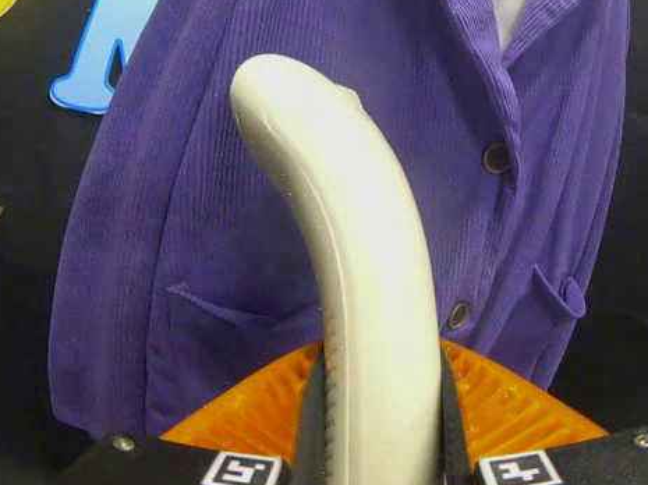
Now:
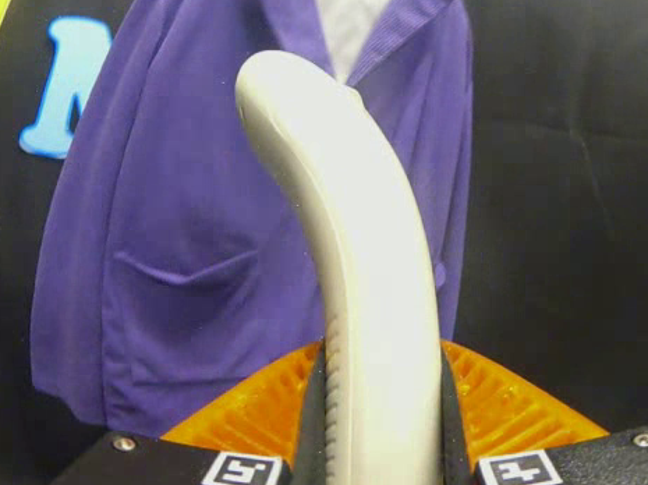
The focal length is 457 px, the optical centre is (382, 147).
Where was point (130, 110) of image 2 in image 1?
[199, 70]
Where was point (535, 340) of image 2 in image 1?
[614, 350]
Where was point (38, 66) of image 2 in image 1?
[76, 7]
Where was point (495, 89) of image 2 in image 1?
hidden
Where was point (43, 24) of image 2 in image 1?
out of view
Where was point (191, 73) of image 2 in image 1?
[298, 15]
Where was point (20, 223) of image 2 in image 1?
[46, 186]
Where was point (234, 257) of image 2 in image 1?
hidden
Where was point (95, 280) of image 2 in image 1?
[136, 316]
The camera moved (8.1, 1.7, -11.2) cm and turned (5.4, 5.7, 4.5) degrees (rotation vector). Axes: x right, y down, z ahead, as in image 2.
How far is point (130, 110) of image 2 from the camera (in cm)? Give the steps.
In image 1: (199, 70)
Lens distortion: too large to triangulate
Depth by eye ≈ 31.4 cm
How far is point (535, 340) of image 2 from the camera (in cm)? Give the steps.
In image 1: (614, 350)
Lens distortion: too large to triangulate
Depth by eye ≈ 74.7 cm
